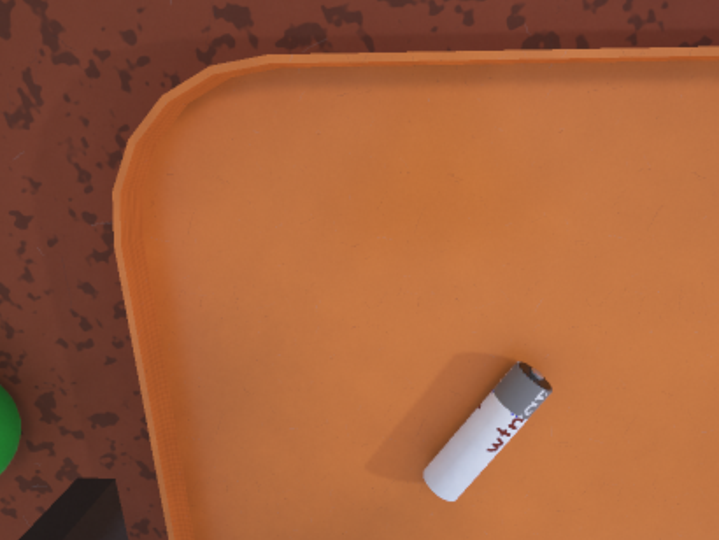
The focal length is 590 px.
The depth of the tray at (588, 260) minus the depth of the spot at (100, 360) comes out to -3 centimeters.
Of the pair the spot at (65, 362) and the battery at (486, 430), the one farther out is the spot at (65, 362).
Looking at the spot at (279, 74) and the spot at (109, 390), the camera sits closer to the spot at (279, 74).
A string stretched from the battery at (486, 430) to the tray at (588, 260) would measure 6 centimeters.
